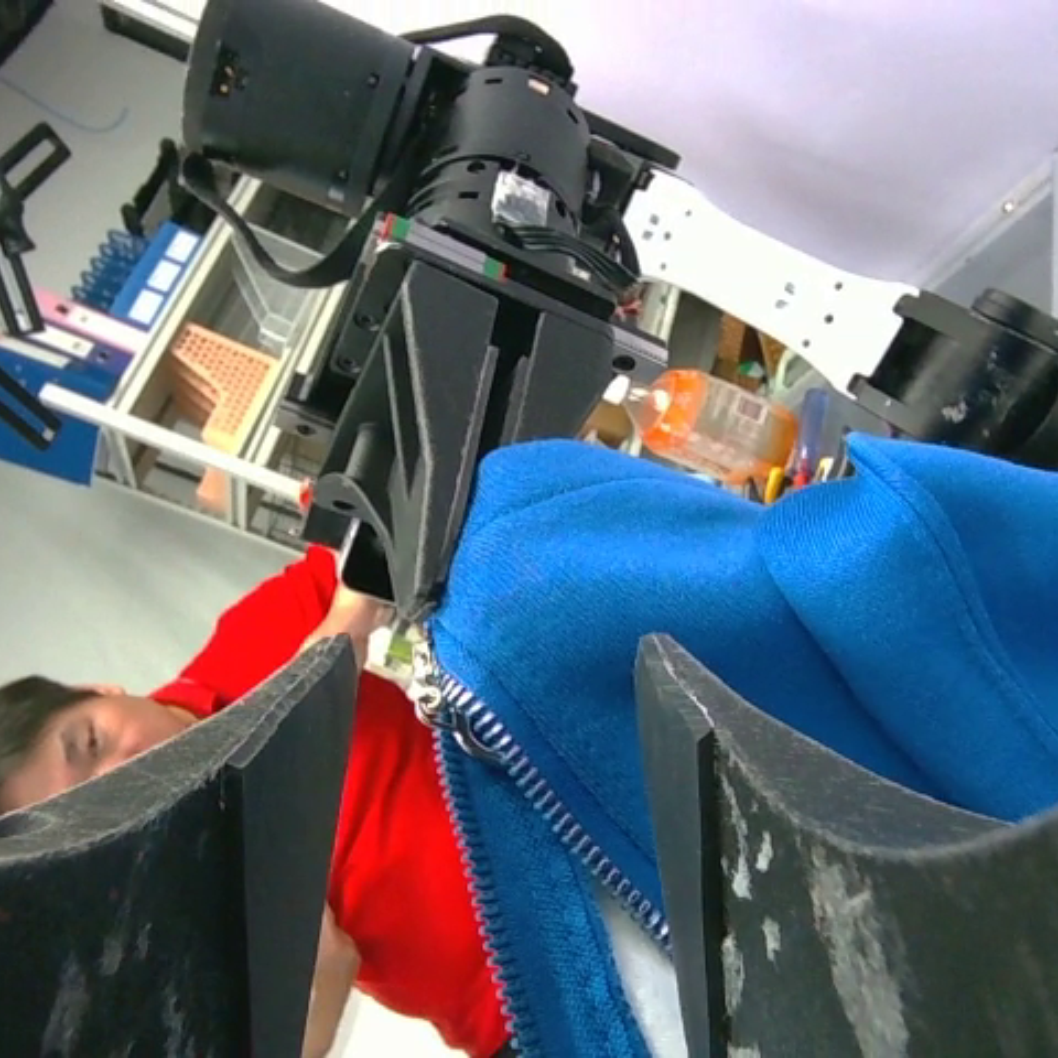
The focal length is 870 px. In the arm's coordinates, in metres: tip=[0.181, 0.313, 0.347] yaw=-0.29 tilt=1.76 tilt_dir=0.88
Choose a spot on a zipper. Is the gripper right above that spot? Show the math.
Zipper: at (444, 704)
Spot straight below the gripper: (539, 666)
Error right in the picture ≈ -0.012 m
Error up in the picture ≈ -0.004 m
Picture right, in the arm's axes = (cos(yaw), sin(yaw)) = (cos(-0.29), sin(-0.29)) = (0.958, -0.286)
Picture up, in the arm's axes = (-sin(yaw), cos(yaw)) = (0.286, 0.958)
Move = error right × picture right + error up × picture up = -0.012 × (0.958, -0.286) + (-0.004) × (0.286, 0.958) = (-0.013, 0.000) m
New position = tip + move = (0.181, 0.313) + (-0.013, 0.000) = (0.168, 0.313) m
Distance to move = √((-0.013)² + 0.000²) = 0.013 m
Lined up (within 0.02 m)? 0.013 < 0.02, so yes
